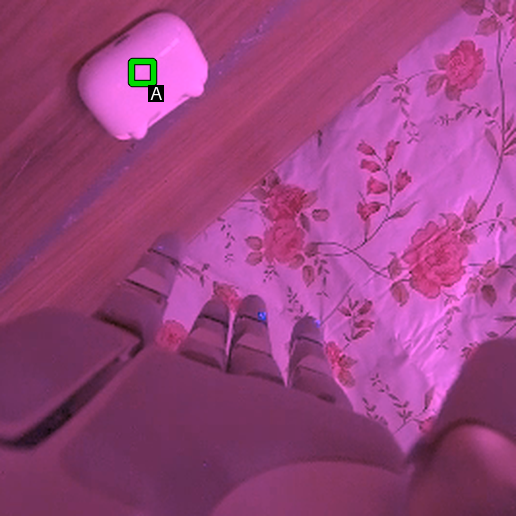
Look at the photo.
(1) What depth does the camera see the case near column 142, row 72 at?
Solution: Depth: 20.2 centimeters.
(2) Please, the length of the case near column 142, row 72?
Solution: That's around 6.0 centimeters.
